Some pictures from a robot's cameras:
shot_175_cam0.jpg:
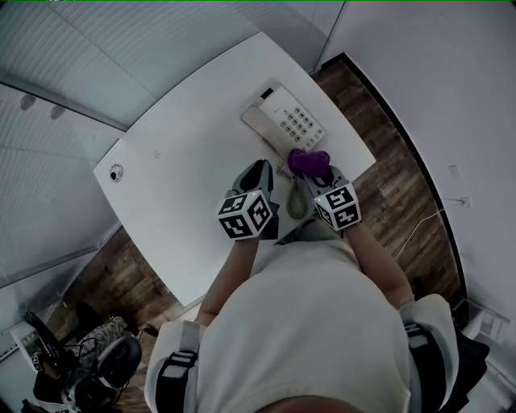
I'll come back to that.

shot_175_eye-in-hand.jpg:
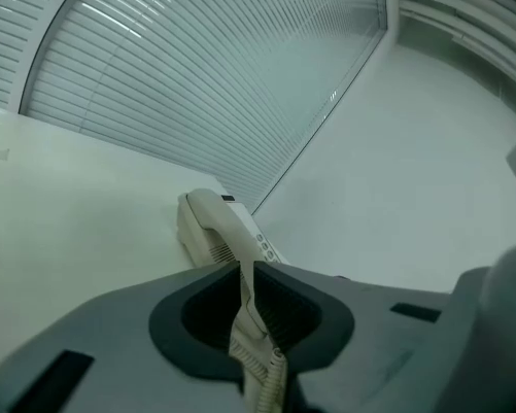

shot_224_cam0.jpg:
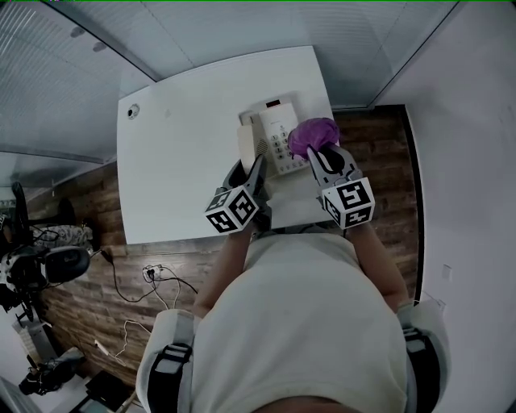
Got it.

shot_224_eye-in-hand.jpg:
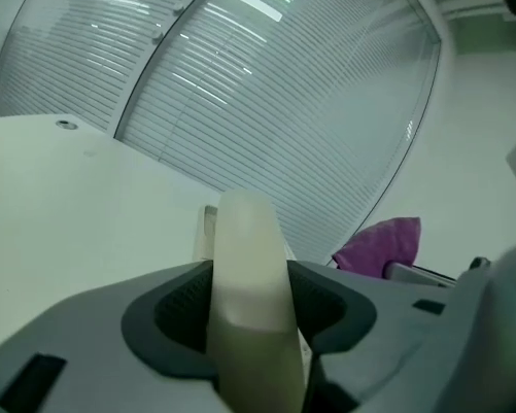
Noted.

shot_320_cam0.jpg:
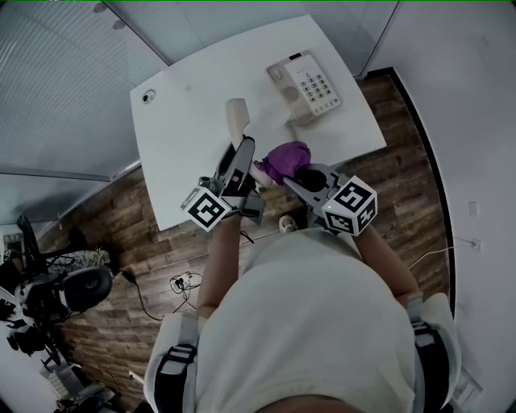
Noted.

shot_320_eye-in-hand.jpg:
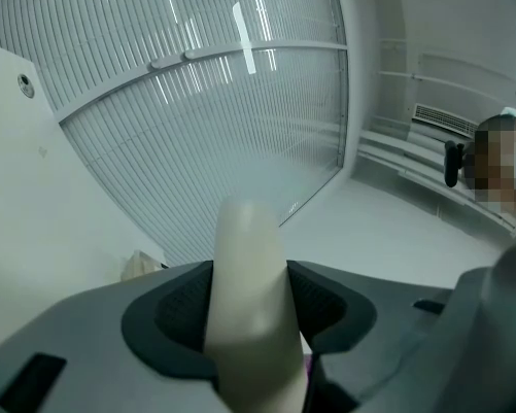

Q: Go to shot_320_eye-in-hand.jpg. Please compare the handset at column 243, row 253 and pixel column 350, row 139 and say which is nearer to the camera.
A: handset at column 243, row 253
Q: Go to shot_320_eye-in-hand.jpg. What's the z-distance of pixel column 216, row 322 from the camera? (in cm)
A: 7.7
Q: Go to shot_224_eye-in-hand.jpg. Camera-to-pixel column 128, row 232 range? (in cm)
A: 18.0
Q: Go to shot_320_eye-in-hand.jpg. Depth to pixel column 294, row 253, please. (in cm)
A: 115.8
